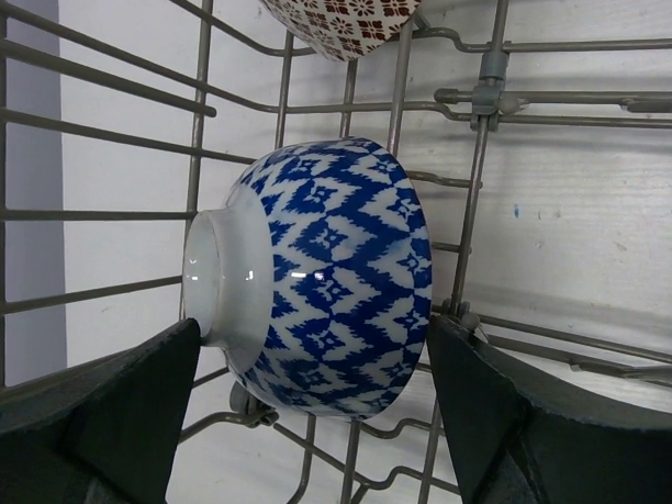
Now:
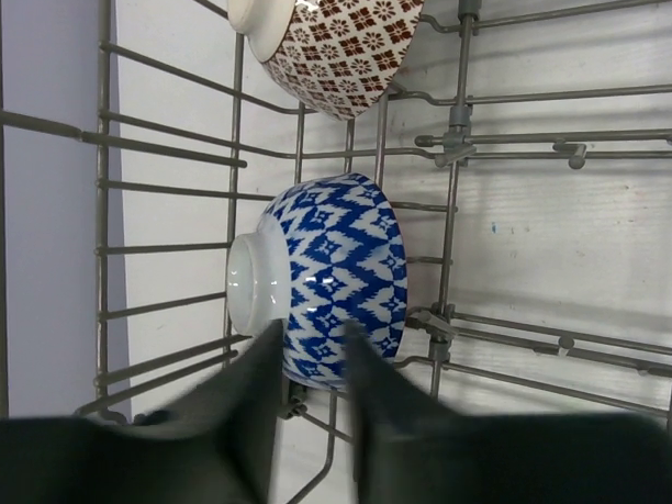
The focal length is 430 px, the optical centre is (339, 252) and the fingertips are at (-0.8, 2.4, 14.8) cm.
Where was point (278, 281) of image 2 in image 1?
[255, 280]
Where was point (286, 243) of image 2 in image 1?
[268, 227]
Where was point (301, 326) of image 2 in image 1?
[284, 344]
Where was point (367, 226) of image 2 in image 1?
[382, 212]
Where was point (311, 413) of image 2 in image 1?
[283, 423]
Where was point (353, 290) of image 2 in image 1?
[360, 300]
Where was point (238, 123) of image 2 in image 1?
[207, 57]
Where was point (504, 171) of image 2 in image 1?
[534, 143]
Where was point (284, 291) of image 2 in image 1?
[262, 295]
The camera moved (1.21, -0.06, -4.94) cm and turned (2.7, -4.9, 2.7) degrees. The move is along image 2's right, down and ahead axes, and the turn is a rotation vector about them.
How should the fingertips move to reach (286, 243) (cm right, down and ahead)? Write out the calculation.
Same point in image 1: (268, 227)
Lens distortion: small
With the camera's turn undone = (268, 227) rotated by (-2.7, 4.9, -2.7) degrees = (305, 250)
Parallax in x = 305 - 286 = 19 px
Pixels from centre = 305 - 339 = -34 px
Depth = (focal length * move right - pixels from centre * move ahead) / parallax = (430 * 1.21 - (-34) * (-4.94)) / 19 = (520.3 - 167.96) / 19 = 352.34 / 19 = 18.5 cm
Right of the camera = (x - centre x) * depth / focal length = (286 - 339) * 18.5 / 430 = -2.3 cm
Down from the camera = (y - centre y) * depth / focal length = (243 - 252) * 18.5 / 430 = -0.4 cm
Offset = (right, down, depth) - fingertips = (-2.3, -0.4, 18.5) - (-0.8, 2.4, 14.8) = (-1.5, -2.8, 3.7) cm
Would closing now pinch that exact spot? no
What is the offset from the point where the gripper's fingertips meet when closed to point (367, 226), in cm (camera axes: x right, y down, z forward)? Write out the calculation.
Same point in image 1: (382, 212)
Lens distortion: small
With the camera's turn undone = (382, 212) rotated by (-2.7, 4.9, -2.7) degrees = (418, 229)
Parallax in x = 418 - 367 = 51 px
Pixels from centre = 418 - 339 = 79 px
Depth = (focal length * move right - pixels from centre * move ahead) / parallax = (430 * 1.21 - 79 * (-4.94)) / 51 = (520.3 - (-390.26)) / 51 = 910.56 / 51 = 17.9 cm
Right of the camera = (x - centre x) * depth / focal length = (367 - 339) * 17.9 / 430 = 1.2 cm
Down from the camera = (y - centre y) * depth / focal length = (226 - 252) * 17.9 / 430 = -1.1 cm
Offset = (right, down, depth) - fingertips = (1.2, -1.1, 17.9) - (-0.8, 2.4, 14.8) = (2.0, -3.5, 3.1) cm
Would closing now pinch that exact spot? no
